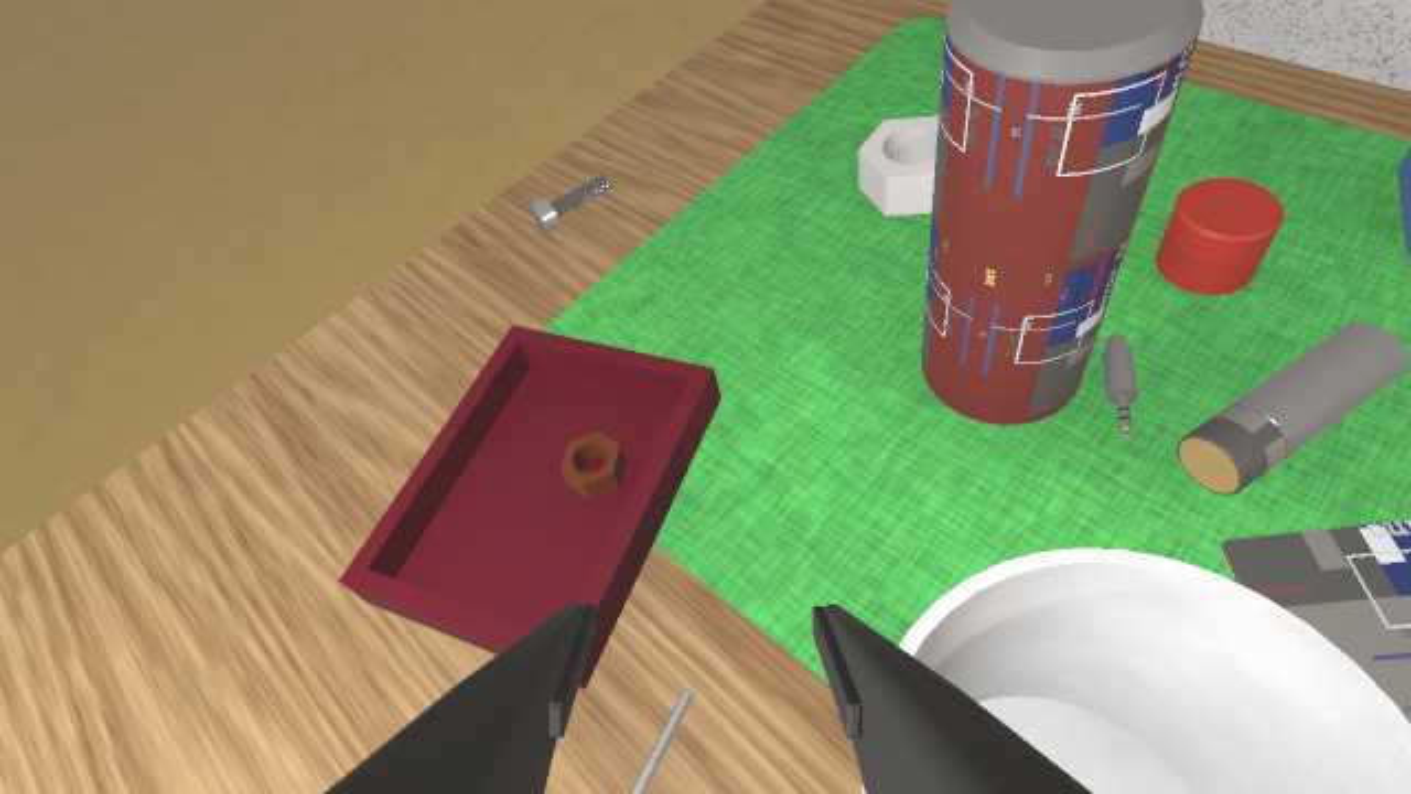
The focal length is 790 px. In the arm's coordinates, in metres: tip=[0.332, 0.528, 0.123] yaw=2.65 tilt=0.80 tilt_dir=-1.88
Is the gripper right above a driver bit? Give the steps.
Driver bit: at (662, 742)
Spot straight below the gripper: (766, 753)
Gap right in the image ≈ -0.029 m
Gap up in the image ≈ 0.003 m
Image right, in the arm's axes = (cos(yaw), sin(yaw)) = (cos(2.65), sin(2.65)) = (-0.882, 0.472)
Image up, in the arm's axes = (-sin(yaw), cos(yaw)) = (-0.472, -0.882)
Move = gap right × image right + gap up × image up = -0.029 × (-0.882, 0.472) + 0.003 × (-0.472, -0.882) = (0.024, -0.016) m
Goal = tip + move = (0.332, 0.528) + (0.024, -0.016) = (0.356, 0.512) m
Distance to move = √(0.024² + (-0.016)²) = 0.029 m
Lined up (within 0.02 m)? 0.029 ≥ 0.02, so no
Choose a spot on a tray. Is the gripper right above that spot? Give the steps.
Tray: at (519, 503)
Spot straight below the gripper: (766, 753)
Gap right in the image ≈ -0.082 m
Gap up in the image ≈ 0.084 m
Image right, in the arm's axes = (cos(yaw), sin(yaw)) = (cos(2.65), sin(2.65)) = (-0.882, 0.472)
Image up, in the arm's axes = (-sin(yaw), cos(yaw)) = (-0.472, -0.882)
Move = gap right × image right + gap up × image up = -0.082 × (-0.882, 0.472) + 0.084 × (-0.472, -0.882) = (0.033, -0.113) m
Goal = tip + move = (0.332, 0.528) + (0.033, -0.113) = (0.365, 0.415) m
Distance to move = √(0.033² + (-0.113)²) = 0.118 m
Lined up (within 0.02 m)? 0.118 ≥ 0.02, so no
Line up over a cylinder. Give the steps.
Cylinder: at (1218, 234)
Spot straight below the gripper: (766, 753)
Gap right in the image ≈ 0.160 m
Gap up in the image ≈ 0.149 m
Image right, in the arm's axes = (cos(yaw), sin(yaw)) = (cos(2.65), sin(2.65)) = (-0.882, 0.472)
Image up, in the arm's axes = (-sin(yaw), cos(yaw)) = (-0.472, -0.882)
Move = gap right × image right + gap up × image up = 0.160 × (-0.882, 0.472) + 0.149 × (-0.472, -0.882) = (-0.211, -0.056) m
Goal = tip + move = (0.332, 0.528) + (-0.211, -0.056) = (0.121, 0.472) m
Distance to move = √((-0.211)² + (-0.056)²) = 0.218 m
Lined up to begin with (within 0.02 m)? 0.218 ≥ 0.02, so no
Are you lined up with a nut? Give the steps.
Nut: at (589, 453)
Spot straight below the gripper: (766, 753)
Gap right in the image ≈ -0.058 m
Gap up in the image ≈ 0.099 m
Image right, in the arm's axes = (cos(yaw), sin(yaw)) = (cos(2.65), sin(2.65)) = (-0.882, 0.472)
Image up, in the arm's axes = (-sin(yaw), cos(yaw)) = (-0.472, -0.882)
Move = gap right × image right + gap up × image up = -0.058 × (-0.882, 0.472) + 0.099 × (-0.472, -0.882) = (0.004, -0.115) m
Goal = tip + move = (0.332, 0.528) + (0.004, -0.115) = (0.336, 0.413) m
Distance to move = √(0.004² + (-0.115)²) = 0.115 m
Lined up (within 0.02 m)? 0.115 ≥ 0.02, so no
